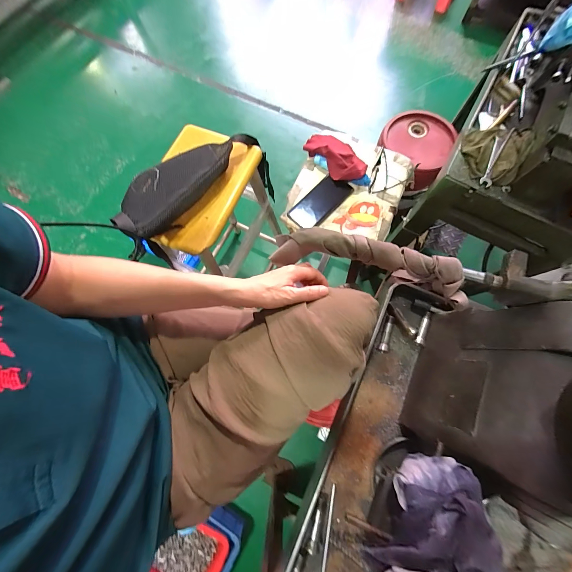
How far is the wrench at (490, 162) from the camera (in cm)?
61.4
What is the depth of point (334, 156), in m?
0.630
